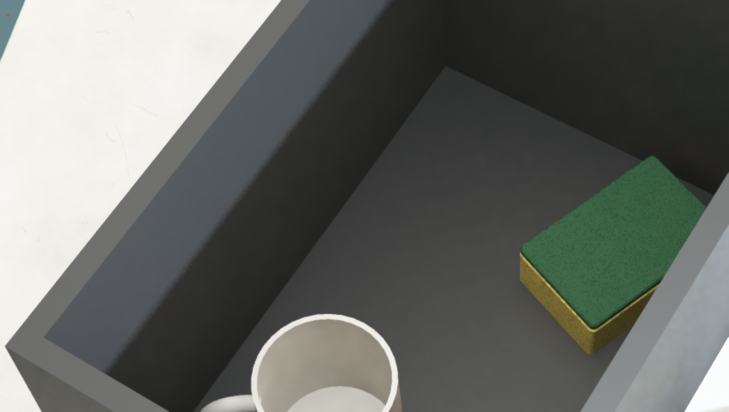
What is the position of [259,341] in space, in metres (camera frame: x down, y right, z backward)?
(0.082, -0.064, -1.053)

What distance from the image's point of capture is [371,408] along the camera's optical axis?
1021mm

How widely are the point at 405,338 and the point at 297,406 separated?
0.078 metres

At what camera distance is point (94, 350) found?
874 millimetres

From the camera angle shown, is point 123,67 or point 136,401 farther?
point 123,67

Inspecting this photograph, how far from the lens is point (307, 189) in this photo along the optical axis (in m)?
1.029

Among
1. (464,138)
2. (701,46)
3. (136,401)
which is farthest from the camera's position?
(464,138)

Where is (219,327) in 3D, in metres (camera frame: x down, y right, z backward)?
(0.070, -0.084, -1.008)

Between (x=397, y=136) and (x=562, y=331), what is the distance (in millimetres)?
173

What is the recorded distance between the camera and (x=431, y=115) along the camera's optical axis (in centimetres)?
112.7

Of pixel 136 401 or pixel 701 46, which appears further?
pixel 701 46

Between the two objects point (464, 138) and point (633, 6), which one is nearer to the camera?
point (633, 6)

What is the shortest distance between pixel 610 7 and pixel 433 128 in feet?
0.576

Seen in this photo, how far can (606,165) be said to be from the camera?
1.099 metres

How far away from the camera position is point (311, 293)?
1.067 meters

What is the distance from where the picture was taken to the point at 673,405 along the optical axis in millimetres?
956

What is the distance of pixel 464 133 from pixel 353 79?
0.129m

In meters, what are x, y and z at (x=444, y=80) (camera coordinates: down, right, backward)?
(-0.083, 0.053, -1.140)

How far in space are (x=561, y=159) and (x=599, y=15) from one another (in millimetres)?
130

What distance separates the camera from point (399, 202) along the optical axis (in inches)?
43.13

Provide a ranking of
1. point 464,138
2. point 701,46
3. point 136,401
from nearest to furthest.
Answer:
point 136,401 → point 701,46 → point 464,138

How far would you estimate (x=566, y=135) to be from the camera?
1.113m

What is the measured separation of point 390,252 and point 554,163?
0.121 meters
